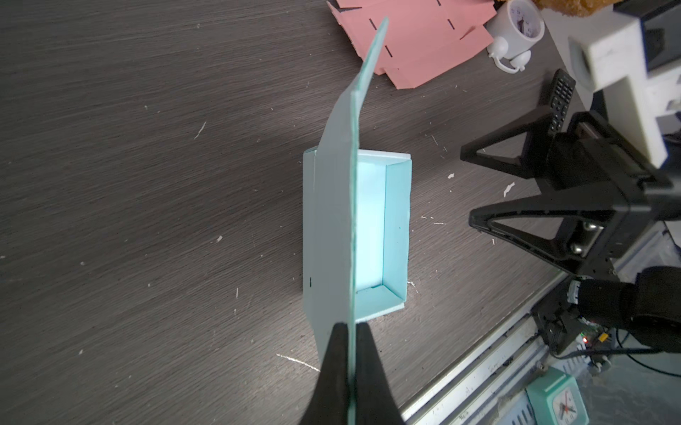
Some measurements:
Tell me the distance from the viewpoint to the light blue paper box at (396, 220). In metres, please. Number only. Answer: 0.262
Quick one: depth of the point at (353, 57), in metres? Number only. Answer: 0.342
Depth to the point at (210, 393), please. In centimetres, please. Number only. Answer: 23.5
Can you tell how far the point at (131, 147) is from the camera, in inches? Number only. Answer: 9.7
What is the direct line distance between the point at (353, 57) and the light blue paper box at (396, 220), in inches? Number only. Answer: 9.2
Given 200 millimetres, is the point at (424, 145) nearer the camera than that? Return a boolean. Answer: false
